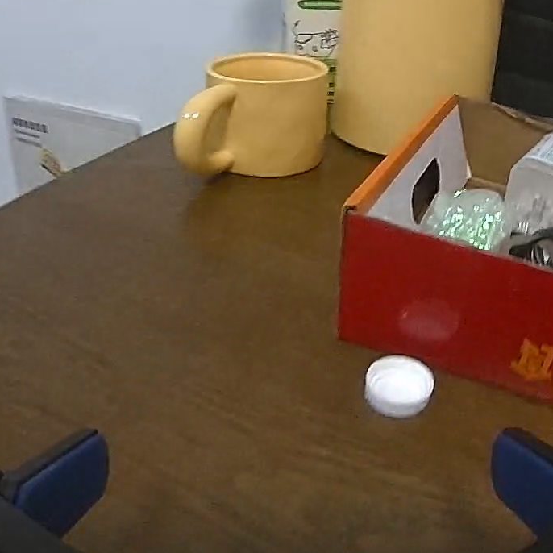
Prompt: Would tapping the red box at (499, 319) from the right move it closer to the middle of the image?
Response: Yes

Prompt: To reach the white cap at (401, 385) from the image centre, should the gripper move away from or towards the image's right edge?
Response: Towards

